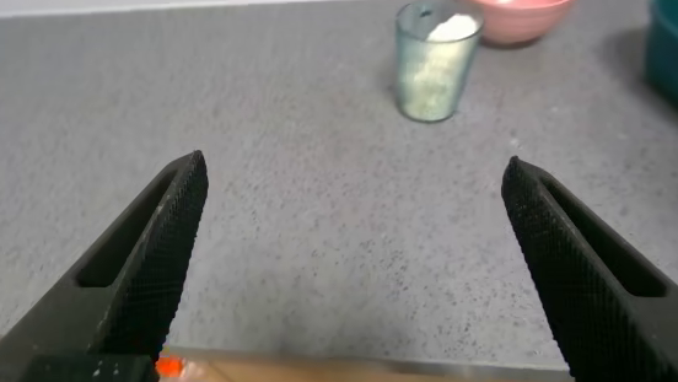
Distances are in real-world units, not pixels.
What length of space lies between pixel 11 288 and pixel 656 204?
0.60 meters

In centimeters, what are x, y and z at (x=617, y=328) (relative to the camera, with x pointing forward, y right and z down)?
(7.6, 5.2, 2.5)

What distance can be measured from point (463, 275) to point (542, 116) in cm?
22.7

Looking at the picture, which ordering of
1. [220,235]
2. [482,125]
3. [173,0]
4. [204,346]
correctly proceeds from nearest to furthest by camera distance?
[204,346] < [220,235] < [482,125] < [173,0]

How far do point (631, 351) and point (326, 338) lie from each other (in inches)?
10.46

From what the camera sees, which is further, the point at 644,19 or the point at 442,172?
the point at 644,19

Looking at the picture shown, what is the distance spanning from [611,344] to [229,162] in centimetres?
40.5

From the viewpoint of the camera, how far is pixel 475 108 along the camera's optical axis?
46.8cm

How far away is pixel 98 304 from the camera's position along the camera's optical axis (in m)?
0.07

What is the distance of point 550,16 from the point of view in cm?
47.1

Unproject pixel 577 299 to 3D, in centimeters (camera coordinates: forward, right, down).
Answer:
(8.8, 5.1, 2.3)

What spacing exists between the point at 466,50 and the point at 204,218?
305 millimetres

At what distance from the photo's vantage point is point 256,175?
0.42m

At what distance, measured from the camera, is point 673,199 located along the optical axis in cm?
37.9

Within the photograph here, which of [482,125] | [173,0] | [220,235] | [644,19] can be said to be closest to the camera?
[220,235]

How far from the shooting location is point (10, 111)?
0.52 meters

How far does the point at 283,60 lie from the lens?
55.2 centimetres

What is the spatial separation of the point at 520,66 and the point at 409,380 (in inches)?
15.95

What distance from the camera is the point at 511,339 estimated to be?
1.016 feet

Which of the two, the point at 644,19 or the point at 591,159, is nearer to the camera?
the point at 591,159

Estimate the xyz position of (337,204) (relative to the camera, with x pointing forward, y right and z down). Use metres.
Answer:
(0.395, -0.002, 0.013)

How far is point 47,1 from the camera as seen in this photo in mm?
680

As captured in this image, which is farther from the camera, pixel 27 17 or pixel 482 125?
pixel 27 17
